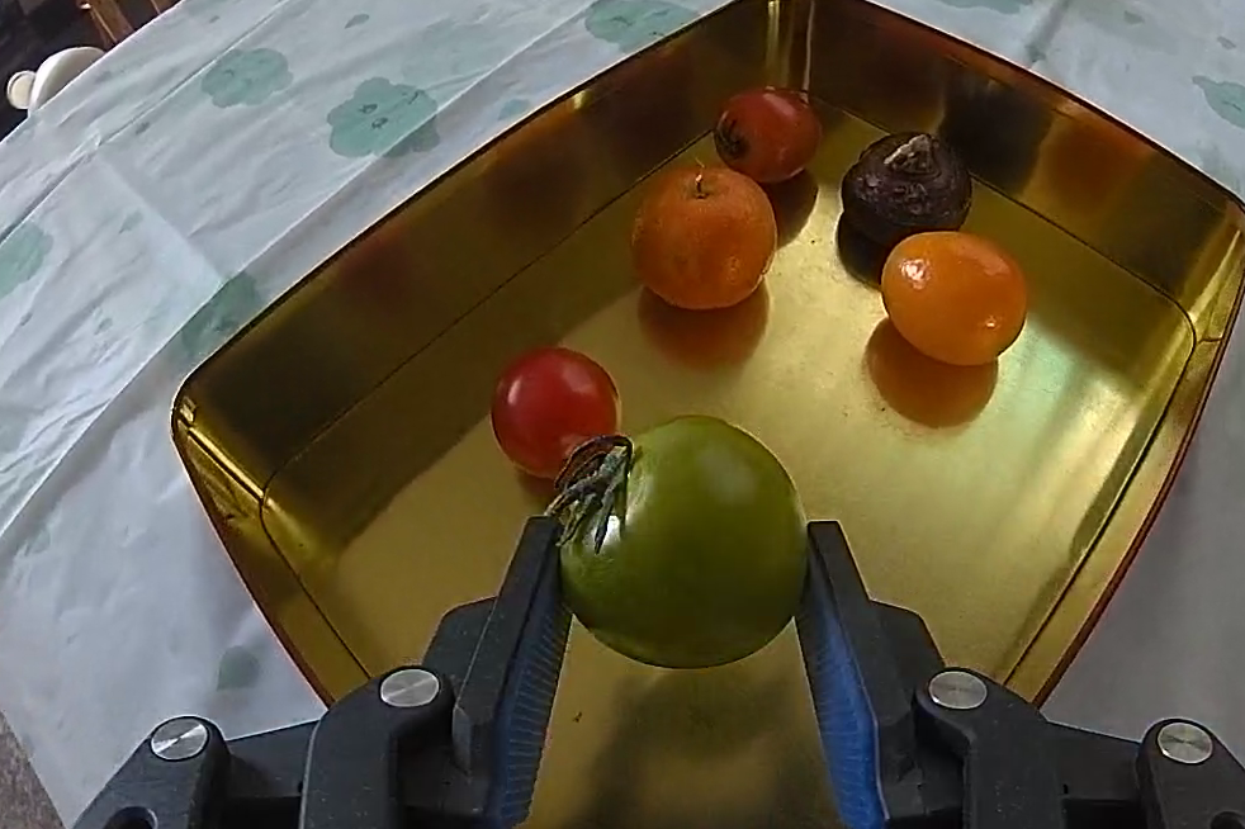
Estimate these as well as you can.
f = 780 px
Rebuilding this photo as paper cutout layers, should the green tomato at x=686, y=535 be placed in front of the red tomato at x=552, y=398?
yes
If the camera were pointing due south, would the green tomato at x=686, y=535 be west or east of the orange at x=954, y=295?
east
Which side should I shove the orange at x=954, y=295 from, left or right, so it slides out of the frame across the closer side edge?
left
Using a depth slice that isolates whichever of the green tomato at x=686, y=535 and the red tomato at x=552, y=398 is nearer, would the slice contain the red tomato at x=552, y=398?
no
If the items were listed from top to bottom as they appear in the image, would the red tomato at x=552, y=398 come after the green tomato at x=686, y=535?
no
